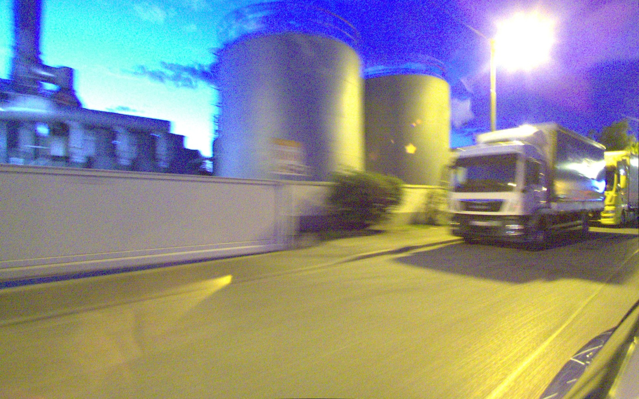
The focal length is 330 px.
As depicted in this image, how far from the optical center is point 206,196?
26.1ft

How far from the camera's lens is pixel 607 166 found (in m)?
14.8

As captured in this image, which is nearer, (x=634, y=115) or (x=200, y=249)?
(x=200, y=249)

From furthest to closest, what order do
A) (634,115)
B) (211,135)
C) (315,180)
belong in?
(634,115), (211,135), (315,180)

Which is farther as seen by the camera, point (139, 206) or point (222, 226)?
point (222, 226)

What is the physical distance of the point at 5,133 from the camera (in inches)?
788

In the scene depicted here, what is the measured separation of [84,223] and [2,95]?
2066 cm

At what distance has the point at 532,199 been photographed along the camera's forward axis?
9464mm

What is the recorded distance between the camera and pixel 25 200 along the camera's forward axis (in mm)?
5807

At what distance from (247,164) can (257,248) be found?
5266 mm

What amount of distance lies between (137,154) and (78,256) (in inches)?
729

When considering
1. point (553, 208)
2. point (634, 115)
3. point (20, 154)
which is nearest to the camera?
point (553, 208)

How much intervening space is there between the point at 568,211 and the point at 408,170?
25.5 ft

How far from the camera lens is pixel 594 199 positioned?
13.4 meters

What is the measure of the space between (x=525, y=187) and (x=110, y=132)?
23.5 meters

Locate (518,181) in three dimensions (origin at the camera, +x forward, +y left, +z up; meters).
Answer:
(9.26, -5.69, 0.38)

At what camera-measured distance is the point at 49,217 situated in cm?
604

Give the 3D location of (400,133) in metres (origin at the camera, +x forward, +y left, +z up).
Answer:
(17.92, -4.63, 3.24)

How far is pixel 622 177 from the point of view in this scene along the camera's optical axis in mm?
17096

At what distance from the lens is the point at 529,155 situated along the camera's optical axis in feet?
30.9

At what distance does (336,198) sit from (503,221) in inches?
198

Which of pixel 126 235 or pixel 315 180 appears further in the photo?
pixel 315 180

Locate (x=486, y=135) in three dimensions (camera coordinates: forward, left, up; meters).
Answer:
(11.34, -5.88, 1.99)
